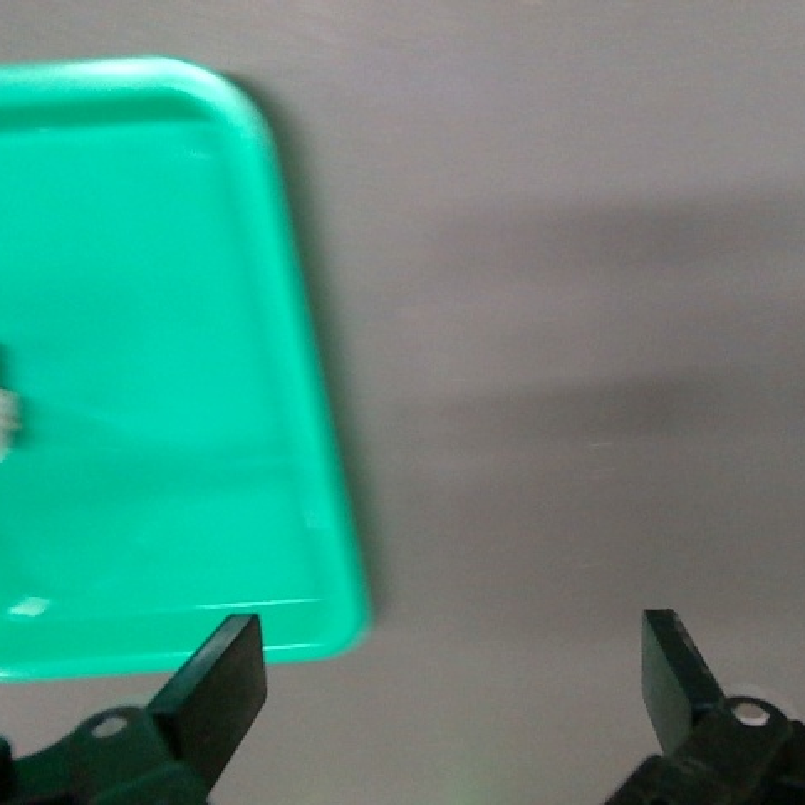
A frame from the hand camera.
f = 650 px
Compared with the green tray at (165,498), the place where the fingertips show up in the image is lower.
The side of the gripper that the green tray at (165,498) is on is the left.
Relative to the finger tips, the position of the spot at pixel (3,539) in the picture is higher.
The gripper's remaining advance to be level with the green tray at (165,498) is 0.22 m.
